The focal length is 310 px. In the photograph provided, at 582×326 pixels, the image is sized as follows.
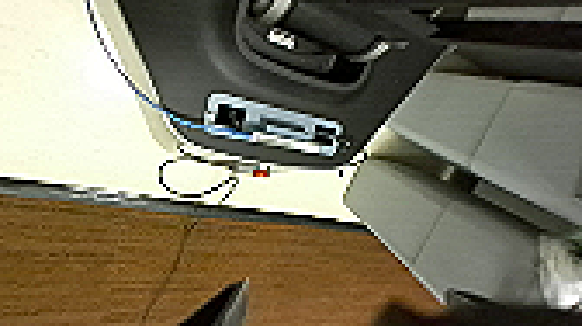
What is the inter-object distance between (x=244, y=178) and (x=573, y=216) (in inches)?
30.10

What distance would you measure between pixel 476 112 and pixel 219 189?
2.261 ft

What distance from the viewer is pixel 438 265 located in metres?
0.762

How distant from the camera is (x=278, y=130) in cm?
42.6

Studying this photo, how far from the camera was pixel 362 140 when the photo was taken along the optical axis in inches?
21.37

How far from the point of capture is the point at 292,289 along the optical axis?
1.146m

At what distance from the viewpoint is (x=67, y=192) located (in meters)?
0.702

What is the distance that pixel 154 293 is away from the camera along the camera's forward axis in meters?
0.906

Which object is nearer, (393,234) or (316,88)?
(316,88)

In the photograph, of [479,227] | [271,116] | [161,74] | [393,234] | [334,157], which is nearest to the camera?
[161,74]

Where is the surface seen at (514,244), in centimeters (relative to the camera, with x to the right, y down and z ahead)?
(45.8, 16.7, 64.3)

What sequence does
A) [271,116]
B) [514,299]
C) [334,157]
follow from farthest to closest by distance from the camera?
[514,299], [334,157], [271,116]

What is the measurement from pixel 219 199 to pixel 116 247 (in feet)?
0.944

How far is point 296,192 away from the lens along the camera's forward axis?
1.020m

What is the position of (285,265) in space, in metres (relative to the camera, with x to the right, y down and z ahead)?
(-0.018, 0.353, 1.087)

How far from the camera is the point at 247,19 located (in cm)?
42.5

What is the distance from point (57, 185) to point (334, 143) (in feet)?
2.012

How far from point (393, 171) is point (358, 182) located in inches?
5.75

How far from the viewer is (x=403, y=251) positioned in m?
0.859

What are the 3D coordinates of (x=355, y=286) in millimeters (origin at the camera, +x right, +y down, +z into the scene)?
(265, 507, 1296)

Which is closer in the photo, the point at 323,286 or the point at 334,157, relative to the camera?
the point at 334,157

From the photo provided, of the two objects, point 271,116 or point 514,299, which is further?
point 514,299

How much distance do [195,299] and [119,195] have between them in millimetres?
434
